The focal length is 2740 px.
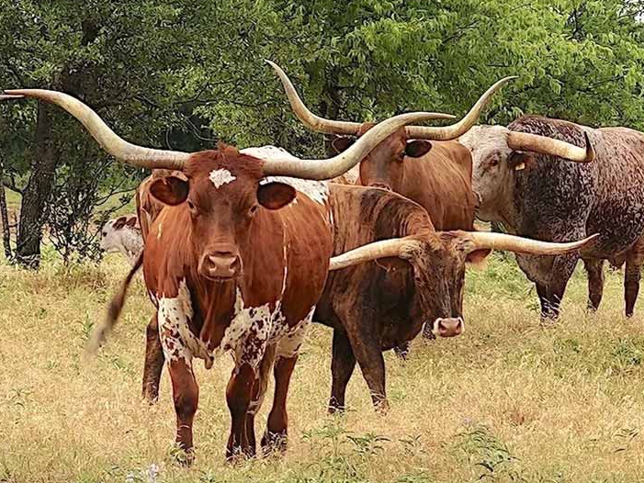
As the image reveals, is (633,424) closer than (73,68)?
Yes

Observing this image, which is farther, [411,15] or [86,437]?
[411,15]

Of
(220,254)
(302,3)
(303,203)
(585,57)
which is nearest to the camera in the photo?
(220,254)

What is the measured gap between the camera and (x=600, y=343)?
19741mm

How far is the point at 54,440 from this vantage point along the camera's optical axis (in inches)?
510

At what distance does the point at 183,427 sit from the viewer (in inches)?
486

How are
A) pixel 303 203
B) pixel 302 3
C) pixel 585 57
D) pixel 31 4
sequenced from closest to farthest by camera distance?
pixel 303 203, pixel 31 4, pixel 302 3, pixel 585 57

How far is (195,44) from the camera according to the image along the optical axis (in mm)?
26911

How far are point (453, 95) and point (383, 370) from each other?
68.3 feet

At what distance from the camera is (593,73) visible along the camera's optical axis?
41760mm

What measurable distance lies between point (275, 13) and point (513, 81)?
7.75 meters

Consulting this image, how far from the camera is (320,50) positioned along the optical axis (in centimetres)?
2891

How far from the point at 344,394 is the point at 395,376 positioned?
5.68 ft

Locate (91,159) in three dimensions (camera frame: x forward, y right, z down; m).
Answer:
(29.00, -2.44, -0.87)

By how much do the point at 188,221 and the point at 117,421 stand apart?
232cm

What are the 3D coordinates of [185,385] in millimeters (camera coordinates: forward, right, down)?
(12305, -616, 647)

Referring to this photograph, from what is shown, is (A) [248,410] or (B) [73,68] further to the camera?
(B) [73,68]

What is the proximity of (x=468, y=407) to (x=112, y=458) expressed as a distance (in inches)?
141

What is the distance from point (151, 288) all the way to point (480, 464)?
1.96 m

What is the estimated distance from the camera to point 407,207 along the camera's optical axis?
15885mm

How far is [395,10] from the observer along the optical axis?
33696 millimetres

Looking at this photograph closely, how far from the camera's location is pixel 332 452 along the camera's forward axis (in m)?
12.9

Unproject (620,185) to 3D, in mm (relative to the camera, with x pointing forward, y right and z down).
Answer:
(23988, 2613, -486)
